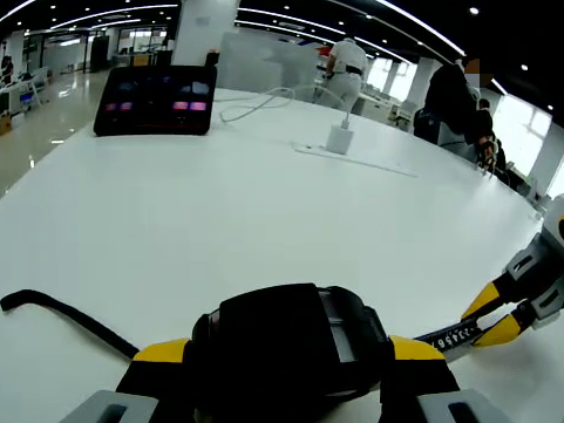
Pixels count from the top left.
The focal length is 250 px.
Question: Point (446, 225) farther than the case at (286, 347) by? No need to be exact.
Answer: 29 centimeters

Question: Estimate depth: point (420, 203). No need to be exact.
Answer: 40 centimeters

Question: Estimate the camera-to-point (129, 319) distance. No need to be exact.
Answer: 13 centimeters

